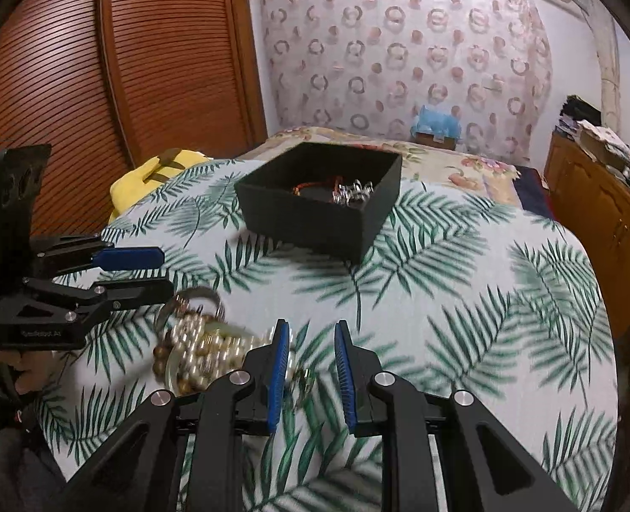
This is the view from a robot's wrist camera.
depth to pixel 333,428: 12 centimetres
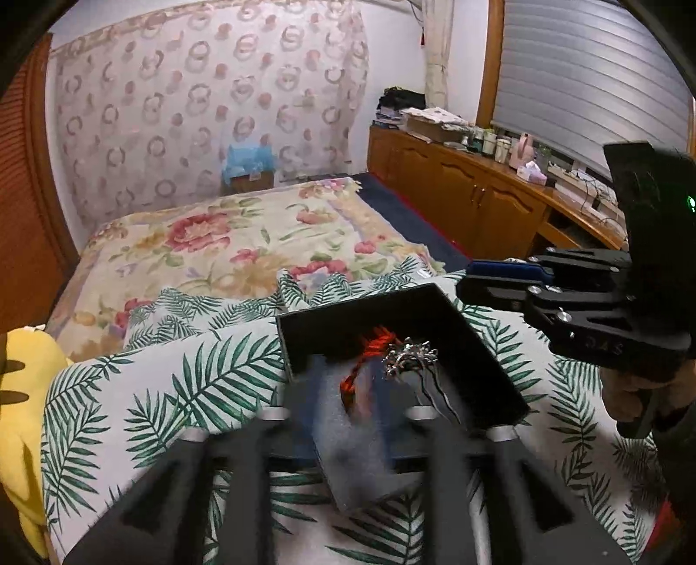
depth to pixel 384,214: 106 centimetres
